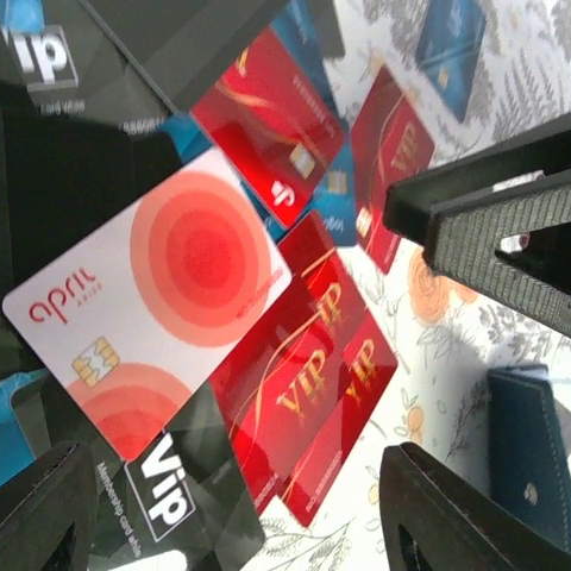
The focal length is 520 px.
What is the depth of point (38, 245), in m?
0.13
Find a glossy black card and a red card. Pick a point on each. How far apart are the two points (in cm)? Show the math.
Glossy black card: pixel (30, 177), depth: about 12.8 cm
Red card: pixel (264, 118), depth: about 18.2 cm
Difference across the image: about 7.0 cm
Depth difference = 18.2 - 12.8 = 5.4 cm
Total distance = sqrt(difference across the image^2 + depth difference^2) = sqrt(7.0^2 + 5.4^2) = 8.8 cm
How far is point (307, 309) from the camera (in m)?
0.19
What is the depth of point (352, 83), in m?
0.22
